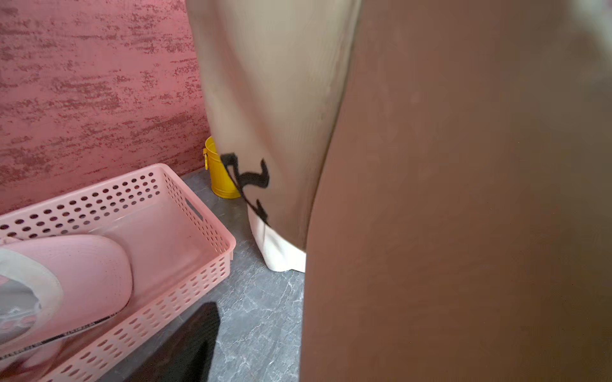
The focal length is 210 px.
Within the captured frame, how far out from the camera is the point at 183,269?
1.229ft

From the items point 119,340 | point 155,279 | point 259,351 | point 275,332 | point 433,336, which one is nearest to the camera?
point 433,336

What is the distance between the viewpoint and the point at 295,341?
1.084 ft

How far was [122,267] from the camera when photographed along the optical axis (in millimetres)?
349

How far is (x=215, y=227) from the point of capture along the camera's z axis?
0.356m

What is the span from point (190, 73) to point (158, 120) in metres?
0.117

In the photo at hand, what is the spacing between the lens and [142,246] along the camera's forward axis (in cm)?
39.0

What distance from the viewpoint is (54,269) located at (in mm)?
314

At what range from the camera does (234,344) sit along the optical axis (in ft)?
1.032

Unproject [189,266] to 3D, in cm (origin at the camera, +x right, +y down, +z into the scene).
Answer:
(-20.3, 12.8, 38.1)

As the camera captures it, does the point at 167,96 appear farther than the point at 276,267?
Yes

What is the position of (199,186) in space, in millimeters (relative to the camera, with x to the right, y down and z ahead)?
(-253, -7, 525)

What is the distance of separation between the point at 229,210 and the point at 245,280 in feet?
0.535

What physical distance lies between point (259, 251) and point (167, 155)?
0.316 meters

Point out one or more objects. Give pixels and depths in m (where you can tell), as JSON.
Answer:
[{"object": "crown", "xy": [252, 178]}, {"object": "pink basket", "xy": [185, 212], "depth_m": 0.433}, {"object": "brim", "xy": [464, 198]}, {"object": "yellow cup", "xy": [217, 172], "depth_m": 0.470}]

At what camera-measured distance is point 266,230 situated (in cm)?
38.2

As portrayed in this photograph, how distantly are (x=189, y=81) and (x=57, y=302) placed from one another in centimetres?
41.3

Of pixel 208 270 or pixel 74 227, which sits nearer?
pixel 208 270
